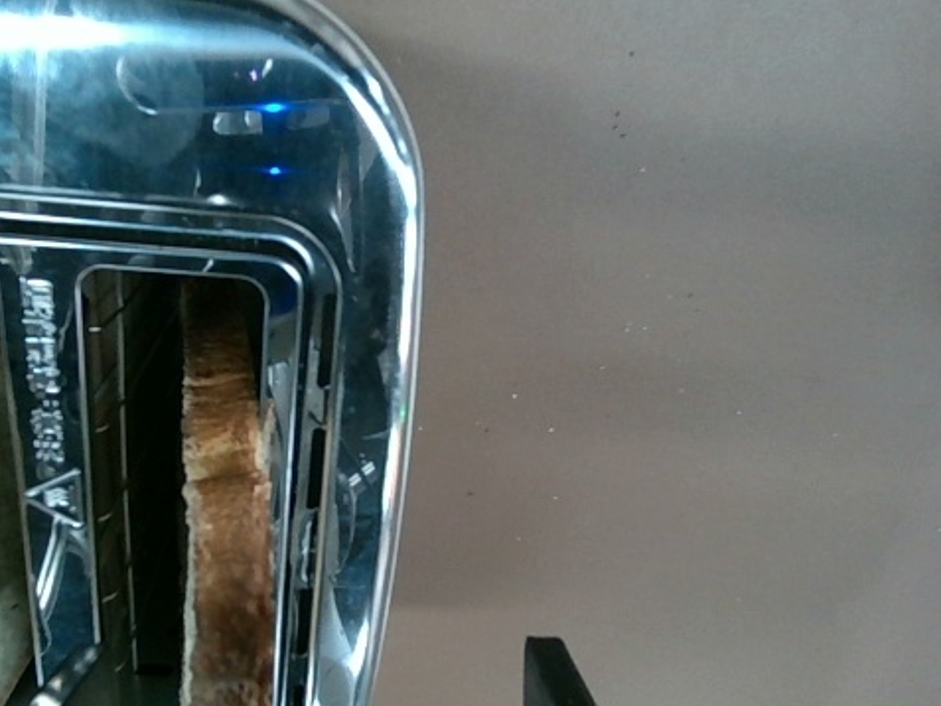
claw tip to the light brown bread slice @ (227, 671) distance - 3.0 centimetres
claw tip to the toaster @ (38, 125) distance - 12.0 centimetres
